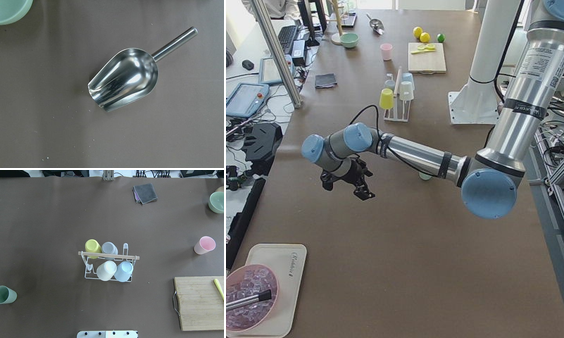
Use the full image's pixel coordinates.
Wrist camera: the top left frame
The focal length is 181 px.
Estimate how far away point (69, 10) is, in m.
0.370
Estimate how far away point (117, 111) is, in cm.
38.4
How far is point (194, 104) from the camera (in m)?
0.395
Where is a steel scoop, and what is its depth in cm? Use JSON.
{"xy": [125, 79], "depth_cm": 35.4}
